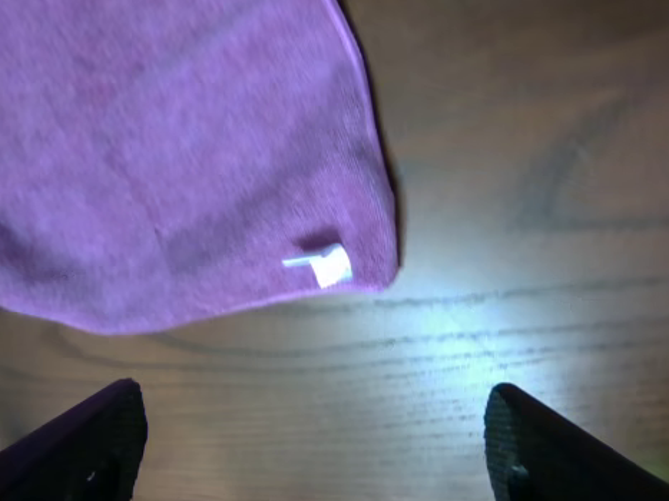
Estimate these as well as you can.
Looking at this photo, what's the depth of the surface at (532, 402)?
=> 8.3 cm
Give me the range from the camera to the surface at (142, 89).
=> 22.8 cm
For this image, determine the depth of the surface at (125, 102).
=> 23.4 cm
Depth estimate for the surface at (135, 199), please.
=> 25.5 cm
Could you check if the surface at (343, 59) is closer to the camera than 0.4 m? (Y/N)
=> Y
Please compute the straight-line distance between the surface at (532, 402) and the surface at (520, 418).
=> 0.4 cm
